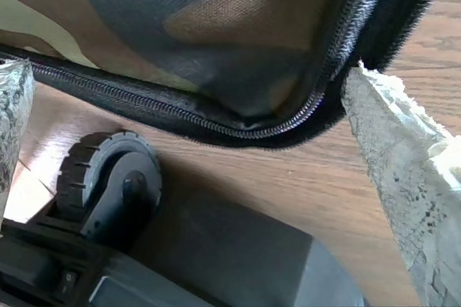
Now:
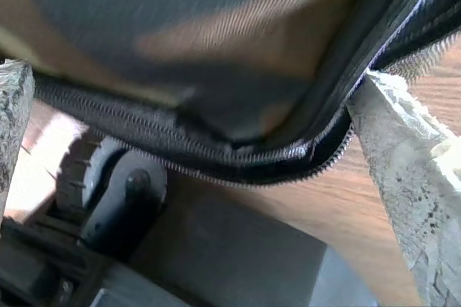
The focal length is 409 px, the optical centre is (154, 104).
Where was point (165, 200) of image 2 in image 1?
[160, 202]
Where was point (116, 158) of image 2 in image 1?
[114, 159]
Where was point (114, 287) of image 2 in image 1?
[116, 274]
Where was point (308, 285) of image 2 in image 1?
[297, 276]
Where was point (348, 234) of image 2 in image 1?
[334, 229]
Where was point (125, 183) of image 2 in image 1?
[122, 184]
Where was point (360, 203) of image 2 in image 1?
[343, 196]
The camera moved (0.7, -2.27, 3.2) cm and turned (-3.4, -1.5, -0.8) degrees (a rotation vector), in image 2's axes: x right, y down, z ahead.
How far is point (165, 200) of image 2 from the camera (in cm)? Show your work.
Match in image 1: (160, 202)
Lens distortion: small
With the camera's turn undone = (160, 202) rotated by (3.4, 1.5, 0.8) degrees = (169, 177)
Parallax in y = 177 − 200 = -23 px
Pixels from centre = 177 − 104 = 73 px
Depth = (focal length × move down − pixels from centre × move ahead) / parallax = (409 × (-2.27) − 73 × 3.2) / (-23) = (-928.43 − 233.6) / (-23) = -1162.03 / (-23) = 50.5 cm
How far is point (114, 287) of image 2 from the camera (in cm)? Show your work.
Match in image 1: (116, 274)
Lens distortion: small
With the camera's turn undone = (116, 274) rotated by (3.4, 1.5, 0.8) degrees = (125, 245)
Parallax in y = 245 − 287 = -42 px
Pixels from centre = 245 − 104 = 141 px
Depth = (focal length × move down − pixels from centre × move ahead) / parallax = (409 × (-2.27) − 141 × 3.2) / (-42) = (-928.43 − 451.2) / (-42) = -1379.63 / (-42) = 32.8 cm
